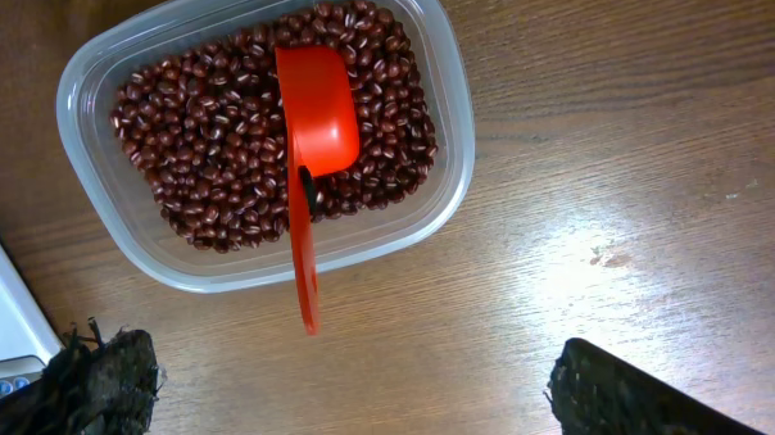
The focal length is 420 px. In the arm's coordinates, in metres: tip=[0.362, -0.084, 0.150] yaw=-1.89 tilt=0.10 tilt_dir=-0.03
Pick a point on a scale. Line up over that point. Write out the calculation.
Scale: at (7, 340)
Spot straight below the gripper: (369, 202)
Error right in the image ~ -0.239 m
Error up in the image ~ -0.112 m
Image right, in the arm's axes = (cos(yaw), sin(yaw)) = (cos(-1.89), sin(-1.89)) = (-0.314, -0.949)
Image up, in the arm's axes = (-sin(yaw), cos(yaw)) = (0.949, -0.314)
Move = error right * image right + error up * image up = -0.239 * (-0.314, -0.949) + (-0.112) * (0.949, -0.314) = (-0.031, 0.262) m
New position = tip + move = (0.362, -0.084) + (-0.031, 0.262) = (0.331, 0.178) m
Length of the move = sqrt((-0.031)**2 + 0.262**2) = 0.264 m
Lined up to begin with (within 0.02 m)? 0.264 >= 0.02, so no
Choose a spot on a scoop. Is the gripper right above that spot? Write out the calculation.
Scoop: at (315, 86)
Spot straight below the gripper: (369, 202)
Error right in the image ~ -0.022 m
Error up in the image ~ 0.054 m
Image right, in the arm's axes = (cos(yaw), sin(yaw)) = (cos(-1.89), sin(-1.89)) = (-0.314, -0.949)
Image up, in the arm's axes = (-sin(yaw), cos(yaw)) = (0.949, -0.314)
Move = error right * image right + error up * image up = -0.022 * (-0.314, -0.949) + 0.054 * (0.949, -0.314) = (0.058, 0.004) m
New position = tip + move = (0.362, -0.084) + (0.058, 0.004) = (0.420, -0.080) m
Length of the move = sqrt(0.058**2 + 0.004**2) = 0.058 m
Lined up (within 0.02 m)? 0.058 >= 0.02, so no
